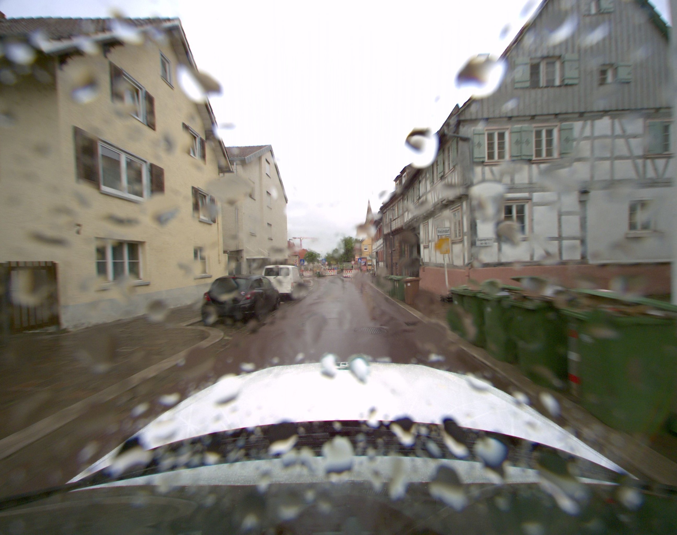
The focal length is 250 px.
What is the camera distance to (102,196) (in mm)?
7471

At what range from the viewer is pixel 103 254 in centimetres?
810

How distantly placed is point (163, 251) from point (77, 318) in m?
3.74

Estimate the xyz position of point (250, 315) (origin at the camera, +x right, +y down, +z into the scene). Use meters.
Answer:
(-2.73, 1.44, 7.46)

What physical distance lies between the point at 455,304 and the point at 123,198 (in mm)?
10293

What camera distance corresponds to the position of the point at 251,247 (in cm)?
1906

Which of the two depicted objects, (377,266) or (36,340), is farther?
(377,266)

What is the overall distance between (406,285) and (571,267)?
18.6ft

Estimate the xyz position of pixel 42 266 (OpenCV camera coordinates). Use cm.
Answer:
(-730, 1, 615)

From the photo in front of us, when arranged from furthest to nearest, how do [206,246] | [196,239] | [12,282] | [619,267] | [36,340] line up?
[206,246] → [196,239] → [619,267] → [36,340] → [12,282]

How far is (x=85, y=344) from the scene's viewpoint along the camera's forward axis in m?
6.84

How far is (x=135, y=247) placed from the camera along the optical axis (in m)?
9.03

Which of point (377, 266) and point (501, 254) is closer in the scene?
point (501, 254)

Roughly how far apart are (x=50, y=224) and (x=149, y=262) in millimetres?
2906

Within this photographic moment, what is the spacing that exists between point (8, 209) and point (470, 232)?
1356 centimetres

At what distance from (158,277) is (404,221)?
16.0 m

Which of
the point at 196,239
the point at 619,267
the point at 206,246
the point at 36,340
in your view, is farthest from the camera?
the point at 206,246

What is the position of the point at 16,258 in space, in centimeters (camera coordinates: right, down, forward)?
(-835, -18, 647)

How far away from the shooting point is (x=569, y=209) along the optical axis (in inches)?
359

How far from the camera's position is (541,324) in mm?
3094

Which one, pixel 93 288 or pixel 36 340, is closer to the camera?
pixel 36 340

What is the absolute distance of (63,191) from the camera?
21.3 ft

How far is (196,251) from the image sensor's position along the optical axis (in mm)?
12366
